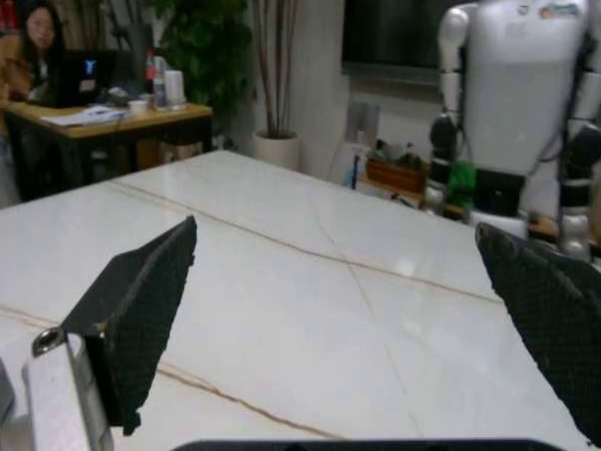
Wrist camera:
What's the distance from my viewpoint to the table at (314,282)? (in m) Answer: 0.513 m
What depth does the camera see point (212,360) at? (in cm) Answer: 38.2 cm
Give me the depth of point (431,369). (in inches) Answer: 15.1 in
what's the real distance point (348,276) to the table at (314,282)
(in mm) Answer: 59 mm
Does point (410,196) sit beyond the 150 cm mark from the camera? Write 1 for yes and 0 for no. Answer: 1
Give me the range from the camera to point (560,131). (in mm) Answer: 665 mm
